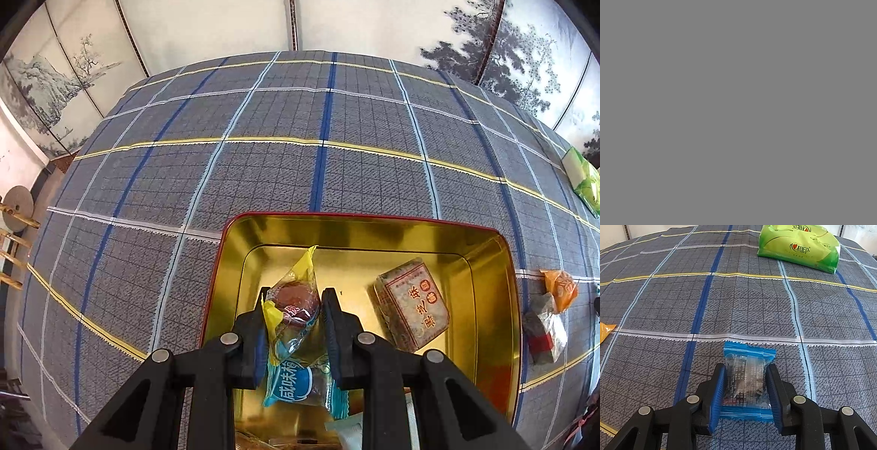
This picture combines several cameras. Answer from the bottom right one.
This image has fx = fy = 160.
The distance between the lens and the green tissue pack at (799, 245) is 8.0 in.
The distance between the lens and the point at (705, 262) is 9.4 in.
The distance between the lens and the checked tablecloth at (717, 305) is 7.0 in.
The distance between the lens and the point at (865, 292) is 7.8 in.
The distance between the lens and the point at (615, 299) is 7.7 in.
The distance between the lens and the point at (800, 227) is 8.3 in.
